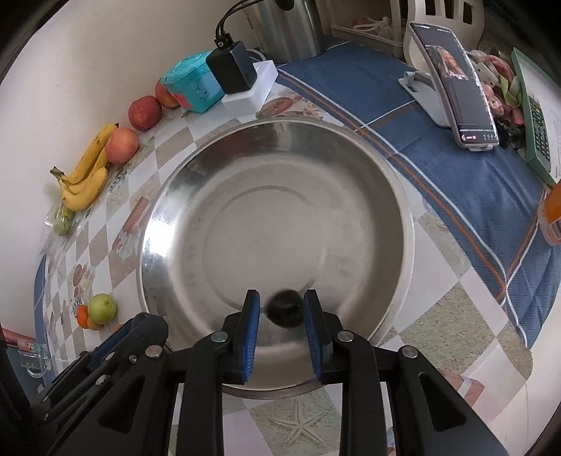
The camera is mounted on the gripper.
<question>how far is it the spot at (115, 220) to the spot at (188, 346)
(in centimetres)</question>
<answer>Looks like 24.2 centimetres.</answer>
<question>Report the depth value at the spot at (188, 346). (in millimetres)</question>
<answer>Approximately 150 millimetres.</answer>
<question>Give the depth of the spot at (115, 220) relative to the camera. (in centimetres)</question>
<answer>Estimated at 26.2 centimetres.</answer>
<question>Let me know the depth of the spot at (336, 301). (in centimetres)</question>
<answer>Looks like 15.0 centimetres.</answer>
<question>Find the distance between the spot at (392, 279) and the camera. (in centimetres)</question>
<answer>12.1 centimetres or so.</answer>
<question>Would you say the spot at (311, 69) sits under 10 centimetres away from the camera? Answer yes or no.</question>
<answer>No.</answer>
